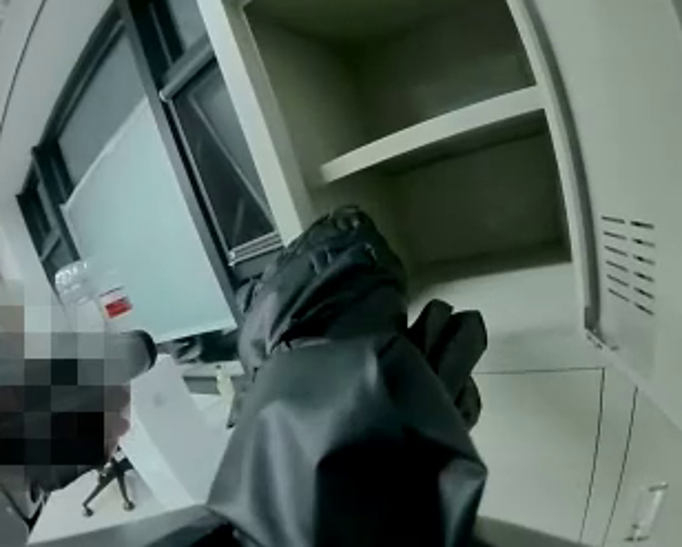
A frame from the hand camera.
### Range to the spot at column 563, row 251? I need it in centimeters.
50.7 centimeters.

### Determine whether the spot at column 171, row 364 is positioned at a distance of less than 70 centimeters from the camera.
No.

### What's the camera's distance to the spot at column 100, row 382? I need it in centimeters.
15.0 centimeters.

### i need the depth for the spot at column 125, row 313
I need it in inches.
46.6 inches.

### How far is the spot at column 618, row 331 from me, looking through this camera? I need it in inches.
8.6 inches.

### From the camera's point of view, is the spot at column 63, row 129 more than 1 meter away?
Yes.

